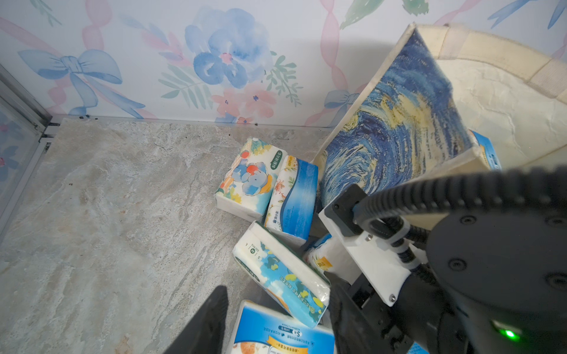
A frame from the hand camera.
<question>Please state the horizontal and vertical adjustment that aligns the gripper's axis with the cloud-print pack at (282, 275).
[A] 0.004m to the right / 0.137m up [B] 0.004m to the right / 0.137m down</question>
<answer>[B] 0.004m to the right / 0.137m down</answer>
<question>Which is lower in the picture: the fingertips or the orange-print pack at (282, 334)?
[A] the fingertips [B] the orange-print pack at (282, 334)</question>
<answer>[B] the orange-print pack at (282, 334)</answer>
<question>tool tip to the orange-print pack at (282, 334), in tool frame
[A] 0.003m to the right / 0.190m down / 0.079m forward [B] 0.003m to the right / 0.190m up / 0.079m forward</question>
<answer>[A] 0.003m to the right / 0.190m down / 0.079m forward</answer>
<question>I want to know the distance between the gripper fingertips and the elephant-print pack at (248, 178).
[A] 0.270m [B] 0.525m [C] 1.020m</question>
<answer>[A] 0.270m</answer>
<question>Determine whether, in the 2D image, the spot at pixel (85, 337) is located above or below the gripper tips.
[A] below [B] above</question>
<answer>[A] below</answer>
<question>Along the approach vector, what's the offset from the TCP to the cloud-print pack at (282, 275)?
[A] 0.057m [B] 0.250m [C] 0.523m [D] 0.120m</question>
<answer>[D] 0.120m</answer>
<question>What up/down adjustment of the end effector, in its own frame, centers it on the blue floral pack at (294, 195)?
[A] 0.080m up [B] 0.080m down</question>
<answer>[B] 0.080m down</answer>
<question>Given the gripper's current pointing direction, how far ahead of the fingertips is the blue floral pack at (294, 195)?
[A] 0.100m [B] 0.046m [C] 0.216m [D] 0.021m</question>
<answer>[C] 0.216m</answer>
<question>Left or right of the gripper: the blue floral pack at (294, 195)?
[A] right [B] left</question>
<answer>[A] right</answer>
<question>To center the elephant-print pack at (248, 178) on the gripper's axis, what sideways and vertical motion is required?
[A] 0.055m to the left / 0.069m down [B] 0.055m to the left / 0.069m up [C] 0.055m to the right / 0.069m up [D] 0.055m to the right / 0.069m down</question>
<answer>[A] 0.055m to the left / 0.069m down</answer>
